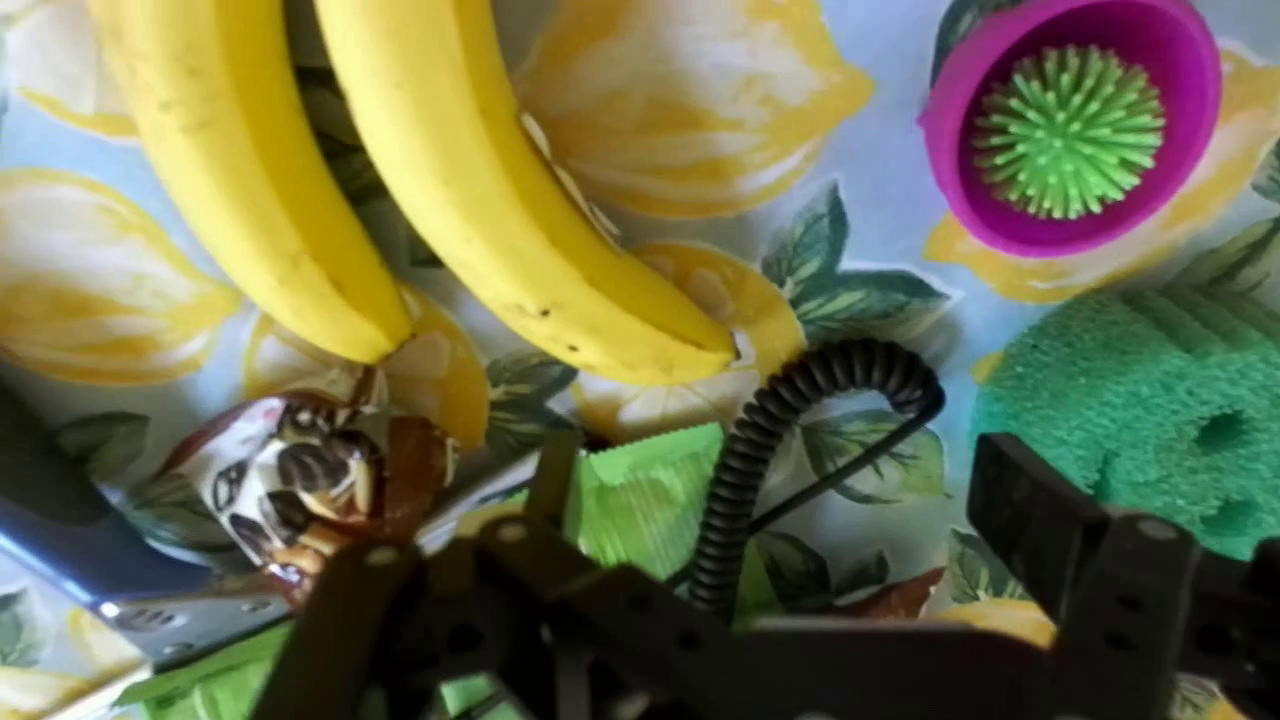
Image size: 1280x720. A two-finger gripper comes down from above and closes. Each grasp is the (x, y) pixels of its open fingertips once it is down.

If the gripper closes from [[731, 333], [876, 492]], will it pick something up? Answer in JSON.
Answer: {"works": true}

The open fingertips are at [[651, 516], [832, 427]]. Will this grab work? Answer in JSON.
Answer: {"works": false, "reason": "too_narrow"}

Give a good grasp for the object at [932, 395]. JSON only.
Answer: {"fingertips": [[701, 393], [825, 507]]}

